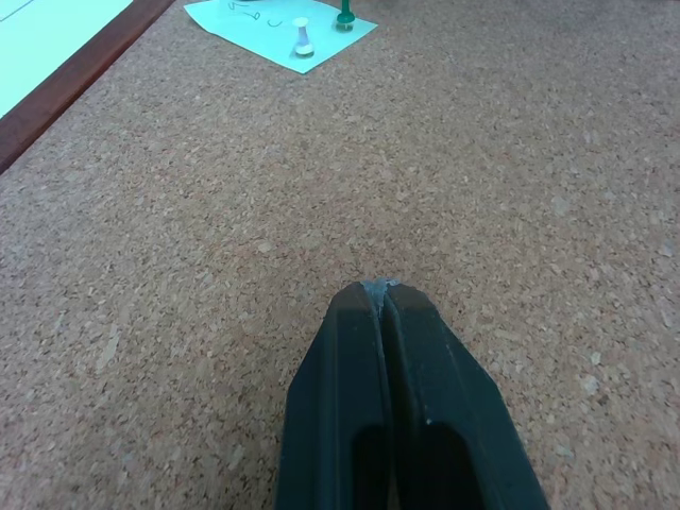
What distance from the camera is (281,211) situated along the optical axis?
0.125m

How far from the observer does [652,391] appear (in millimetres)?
94

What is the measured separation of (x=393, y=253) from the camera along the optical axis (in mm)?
116

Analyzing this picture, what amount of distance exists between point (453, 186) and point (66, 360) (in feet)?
0.378

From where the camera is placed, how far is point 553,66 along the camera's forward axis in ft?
0.538

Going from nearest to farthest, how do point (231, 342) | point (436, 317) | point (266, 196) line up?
1. point (436, 317)
2. point (231, 342)
3. point (266, 196)

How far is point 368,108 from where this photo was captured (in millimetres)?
151

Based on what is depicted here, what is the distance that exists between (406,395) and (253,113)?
0.121 meters

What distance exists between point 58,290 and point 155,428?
1.95 inches

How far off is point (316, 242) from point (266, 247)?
0.046 ft

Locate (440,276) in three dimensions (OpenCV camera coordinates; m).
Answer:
(0.027, 0.005, 0.111)

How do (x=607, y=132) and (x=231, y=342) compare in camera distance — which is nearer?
(x=231, y=342)

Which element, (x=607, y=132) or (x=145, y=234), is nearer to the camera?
(x=145, y=234)

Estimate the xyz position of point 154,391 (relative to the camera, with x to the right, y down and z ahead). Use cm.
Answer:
(-4.3, 3.1, 9.7)

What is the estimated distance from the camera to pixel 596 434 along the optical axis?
90mm

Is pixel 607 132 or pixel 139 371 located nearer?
pixel 139 371

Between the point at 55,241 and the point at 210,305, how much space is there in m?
0.054

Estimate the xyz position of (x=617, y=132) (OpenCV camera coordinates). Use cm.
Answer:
(9.5, -4.3, 14.2)

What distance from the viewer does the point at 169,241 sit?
120mm

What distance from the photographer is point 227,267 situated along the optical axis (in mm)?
115

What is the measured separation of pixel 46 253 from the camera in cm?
11.9

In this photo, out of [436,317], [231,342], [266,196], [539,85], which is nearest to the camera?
[436,317]
